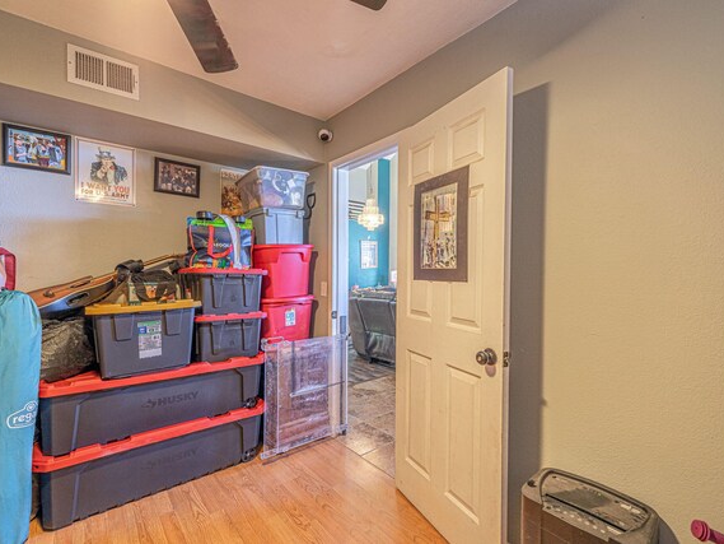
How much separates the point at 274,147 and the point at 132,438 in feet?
6.78

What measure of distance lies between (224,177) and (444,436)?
258 centimetres

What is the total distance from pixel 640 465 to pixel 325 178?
2615mm

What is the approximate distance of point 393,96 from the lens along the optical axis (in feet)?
7.18

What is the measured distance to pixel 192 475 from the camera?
207 centimetres

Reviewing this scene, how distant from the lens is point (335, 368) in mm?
2623

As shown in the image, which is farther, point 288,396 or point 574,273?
point 288,396

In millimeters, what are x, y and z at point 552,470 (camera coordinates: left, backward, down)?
(-766, -1288, 794)

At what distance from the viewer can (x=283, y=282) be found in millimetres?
2516

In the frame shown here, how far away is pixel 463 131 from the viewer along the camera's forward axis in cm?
151

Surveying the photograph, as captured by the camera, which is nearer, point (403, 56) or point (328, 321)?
point (403, 56)

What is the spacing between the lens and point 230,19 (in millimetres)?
1679

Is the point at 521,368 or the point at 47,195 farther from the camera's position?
the point at 47,195

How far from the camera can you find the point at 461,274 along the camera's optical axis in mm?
1504

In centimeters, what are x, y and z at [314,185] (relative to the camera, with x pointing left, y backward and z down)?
(41, -295, -77)

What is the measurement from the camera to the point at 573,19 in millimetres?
1300

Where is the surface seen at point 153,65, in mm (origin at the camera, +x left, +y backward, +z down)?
(1247, -2038, -1238)

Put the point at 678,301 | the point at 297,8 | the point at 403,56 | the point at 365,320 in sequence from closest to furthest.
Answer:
the point at 678,301 < the point at 297,8 < the point at 403,56 < the point at 365,320

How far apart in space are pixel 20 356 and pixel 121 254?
3.43 feet

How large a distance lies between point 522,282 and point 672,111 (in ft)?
2.57

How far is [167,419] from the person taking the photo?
200cm

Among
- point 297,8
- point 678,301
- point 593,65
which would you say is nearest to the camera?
point 678,301

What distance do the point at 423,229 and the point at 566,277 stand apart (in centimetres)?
71
